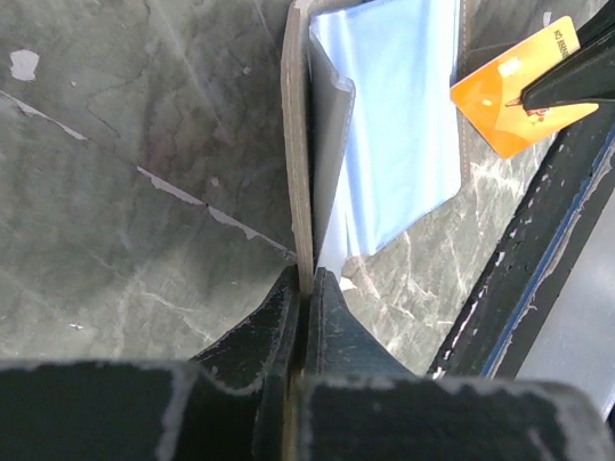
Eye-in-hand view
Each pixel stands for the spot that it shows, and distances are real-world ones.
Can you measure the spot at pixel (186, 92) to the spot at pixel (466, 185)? 0.163 m
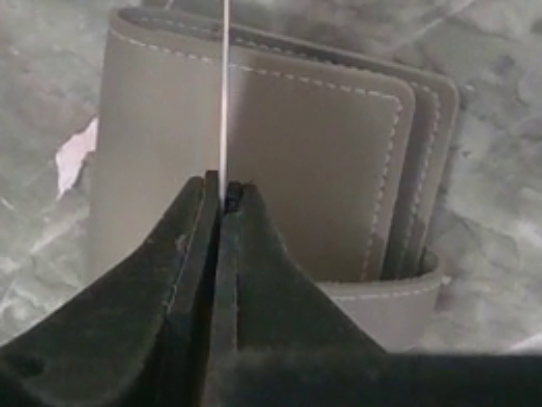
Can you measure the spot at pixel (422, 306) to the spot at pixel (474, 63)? 0.058 m
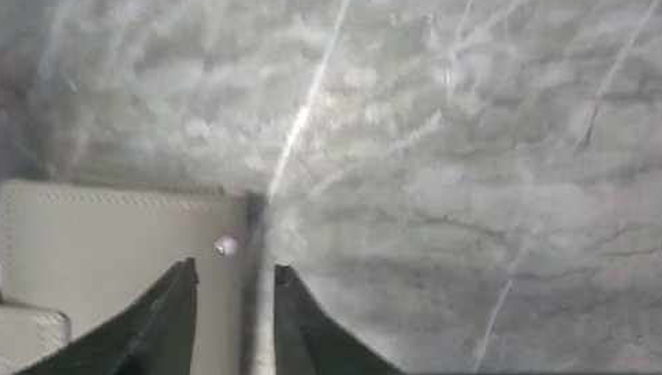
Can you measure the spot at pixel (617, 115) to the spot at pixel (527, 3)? 0.038 m
